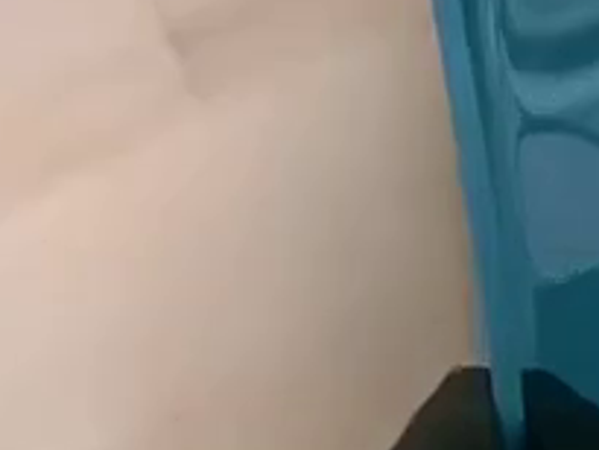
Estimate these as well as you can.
Which is closer: pixel (103, 334), pixel (404, 442)? Answer in a sentence.
=> Pixel (404, 442) is closest.
Could you estimate how far pixel (410, 363) is from the camera? Tell me briefly.
=> About 0.164 meters from the camera.
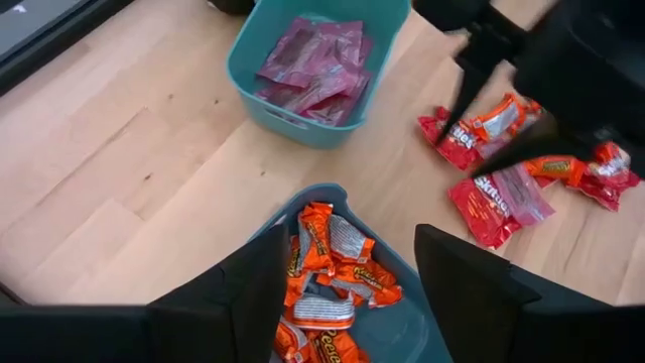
Which is closer: pixel (245, 269), pixel (532, 15)? Answer in a sentence.
=> Pixel (245, 269) is closest.
Could you estimate how far pixel (370, 201) is from the camera? Tell me briefly.
=> About 0.368 meters from the camera.
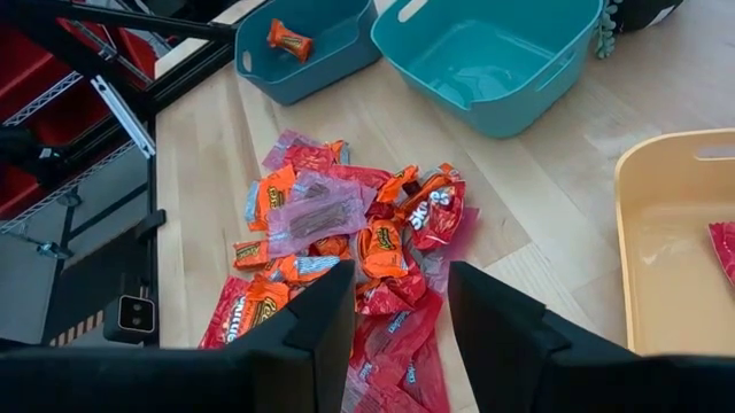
Could you estimate how far pixel (443, 127) is from the camera? Tell me briefly.
=> About 0.414 meters from the camera.
